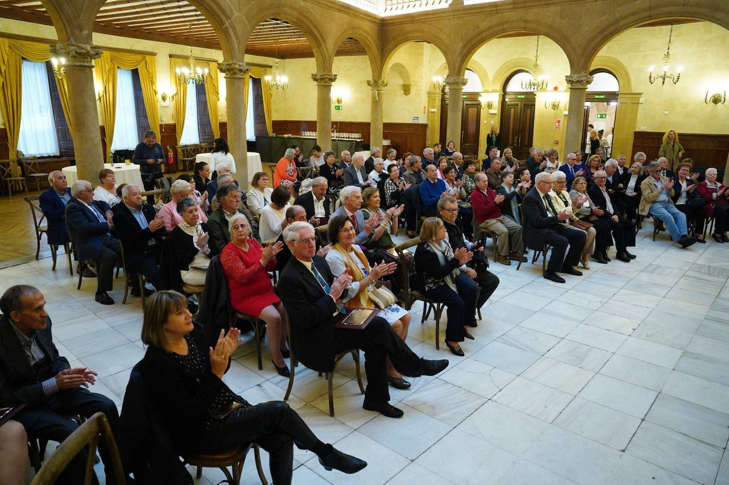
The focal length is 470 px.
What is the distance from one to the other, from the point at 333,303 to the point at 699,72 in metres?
14.0

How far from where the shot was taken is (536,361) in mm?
3902

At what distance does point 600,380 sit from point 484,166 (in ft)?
22.0

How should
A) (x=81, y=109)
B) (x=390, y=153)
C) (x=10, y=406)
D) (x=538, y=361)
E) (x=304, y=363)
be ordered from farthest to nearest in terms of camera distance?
1. (x=390, y=153)
2. (x=81, y=109)
3. (x=538, y=361)
4. (x=304, y=363)
5. (x=10, y=406)

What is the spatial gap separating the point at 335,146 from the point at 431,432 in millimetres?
13863

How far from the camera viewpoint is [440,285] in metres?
3.98

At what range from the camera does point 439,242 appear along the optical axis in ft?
13.1

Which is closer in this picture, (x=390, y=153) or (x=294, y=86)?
(x=390, y=153)

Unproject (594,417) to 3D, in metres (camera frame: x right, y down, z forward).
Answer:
(1.53, 1.17, 3.15)

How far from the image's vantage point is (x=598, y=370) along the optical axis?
3.78 m

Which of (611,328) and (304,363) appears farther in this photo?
(611,328)

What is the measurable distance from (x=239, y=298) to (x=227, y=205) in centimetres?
108

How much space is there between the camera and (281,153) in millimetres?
17094

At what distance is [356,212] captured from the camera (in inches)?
186

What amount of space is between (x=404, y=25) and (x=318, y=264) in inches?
433

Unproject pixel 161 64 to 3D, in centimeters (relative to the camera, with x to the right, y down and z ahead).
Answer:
(-610, -534, 1417)

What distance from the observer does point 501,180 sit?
25.7 feet

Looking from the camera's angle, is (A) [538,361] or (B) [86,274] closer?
(A) [538,361]

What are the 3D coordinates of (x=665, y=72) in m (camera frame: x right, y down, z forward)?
(8.17, -4.63, 12.84)

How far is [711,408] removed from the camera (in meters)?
3.30

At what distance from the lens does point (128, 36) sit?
517 inches

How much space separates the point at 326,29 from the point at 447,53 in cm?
315

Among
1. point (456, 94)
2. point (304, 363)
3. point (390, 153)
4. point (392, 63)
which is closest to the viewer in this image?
point (304, 363)
